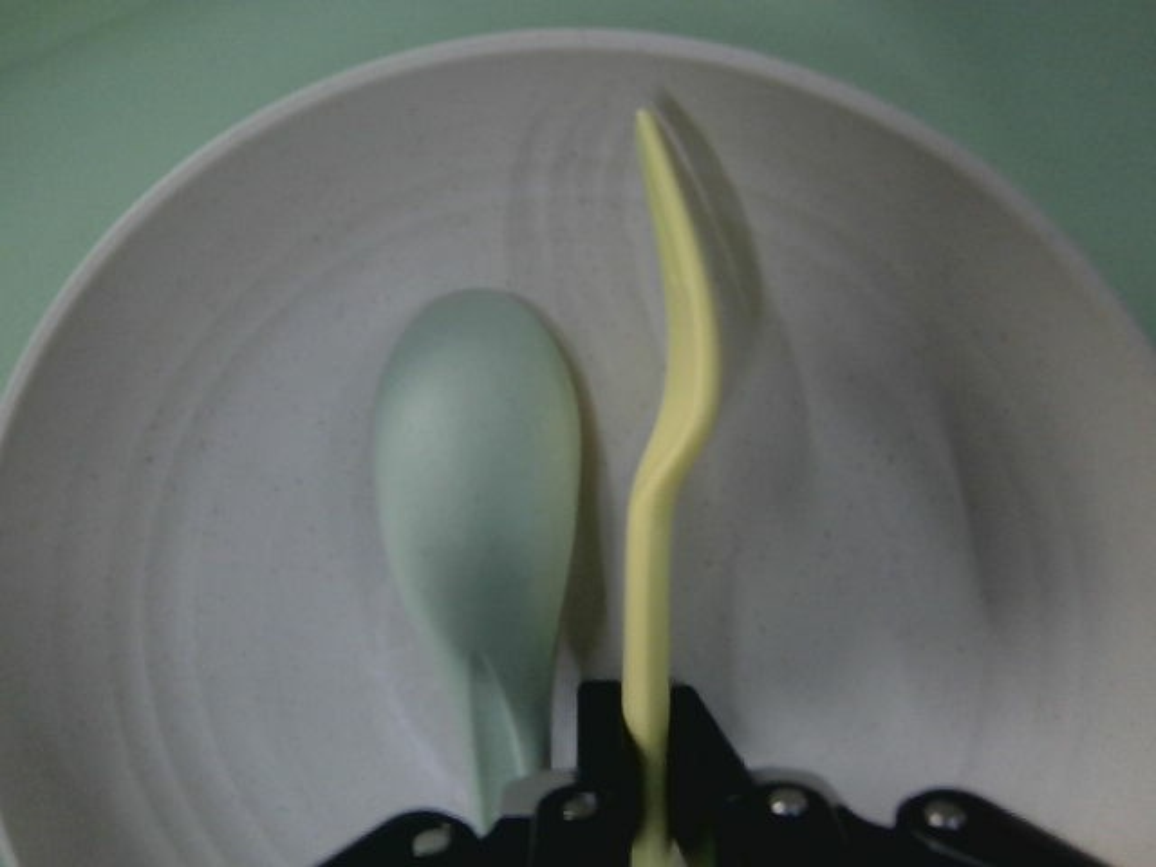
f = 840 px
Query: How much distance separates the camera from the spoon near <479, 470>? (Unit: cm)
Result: 14.6 centimeters
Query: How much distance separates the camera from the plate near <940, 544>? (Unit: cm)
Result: 14.7 centimeters
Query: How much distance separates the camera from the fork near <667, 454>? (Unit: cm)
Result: 14.6 centimeters
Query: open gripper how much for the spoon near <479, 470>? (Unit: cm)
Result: 3.4 centimeters
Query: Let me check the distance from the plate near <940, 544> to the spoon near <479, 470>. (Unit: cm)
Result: 8.2 centimeters
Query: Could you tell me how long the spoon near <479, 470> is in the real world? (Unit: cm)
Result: 9.7 centimeters
